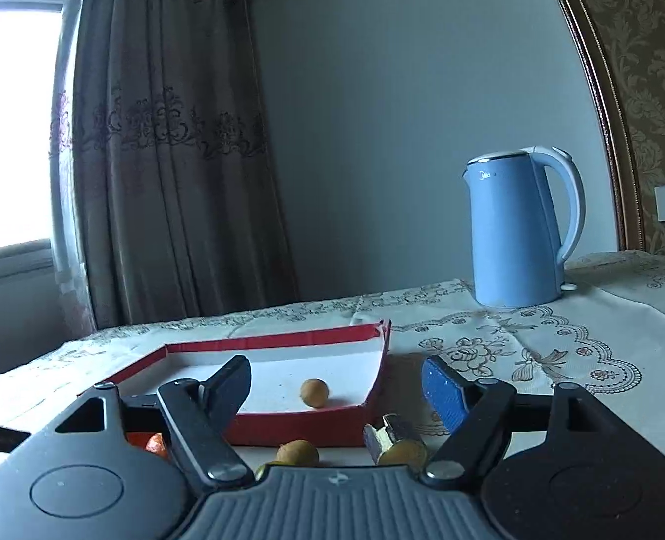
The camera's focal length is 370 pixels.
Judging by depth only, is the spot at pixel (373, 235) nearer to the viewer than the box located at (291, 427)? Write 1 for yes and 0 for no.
0
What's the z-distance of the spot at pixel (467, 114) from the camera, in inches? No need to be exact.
I'd say 42 inches.
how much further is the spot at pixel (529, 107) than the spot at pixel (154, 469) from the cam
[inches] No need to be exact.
34 inches.
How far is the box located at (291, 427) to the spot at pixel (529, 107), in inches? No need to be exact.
42 inches
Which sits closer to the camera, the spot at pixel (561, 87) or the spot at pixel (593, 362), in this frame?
Should be the spot at pixel (593, 362).
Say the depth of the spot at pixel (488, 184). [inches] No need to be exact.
I'd estimate 20 inches.
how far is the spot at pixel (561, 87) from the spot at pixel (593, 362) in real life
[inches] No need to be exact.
It comes to 35 inches.
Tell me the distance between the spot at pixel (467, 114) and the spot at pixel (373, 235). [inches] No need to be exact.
Looks like 21 inches.
